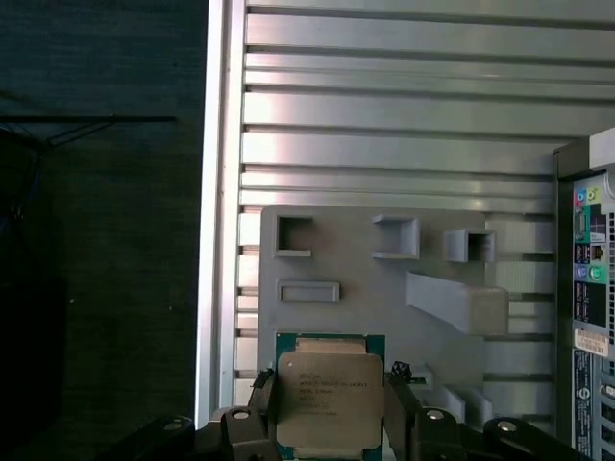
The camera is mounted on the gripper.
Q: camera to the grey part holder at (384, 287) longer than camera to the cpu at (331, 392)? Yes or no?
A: yes
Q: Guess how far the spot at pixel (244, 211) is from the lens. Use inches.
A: It's about 14.7 inches away.
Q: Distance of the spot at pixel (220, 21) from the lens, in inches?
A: 14.6 inches from the camera.
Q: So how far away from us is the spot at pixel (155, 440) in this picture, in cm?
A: That's 9.6 centimeters.
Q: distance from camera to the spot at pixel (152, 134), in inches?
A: 47.4 inches from the camera.
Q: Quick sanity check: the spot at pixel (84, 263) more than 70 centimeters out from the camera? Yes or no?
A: yes
